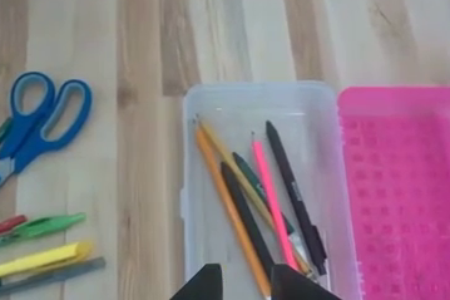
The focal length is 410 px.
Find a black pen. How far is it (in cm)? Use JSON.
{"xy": [311, 236], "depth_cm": 34.0}
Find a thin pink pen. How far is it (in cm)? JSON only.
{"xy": [258, 150], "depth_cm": 36.4}
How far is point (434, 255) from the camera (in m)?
0.350
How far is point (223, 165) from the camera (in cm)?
36.0
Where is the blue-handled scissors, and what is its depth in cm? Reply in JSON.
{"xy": [26, 143], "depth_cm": 36.1}
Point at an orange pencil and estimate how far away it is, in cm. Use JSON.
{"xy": [258, 271], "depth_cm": 33.4}
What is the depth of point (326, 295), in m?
0.085
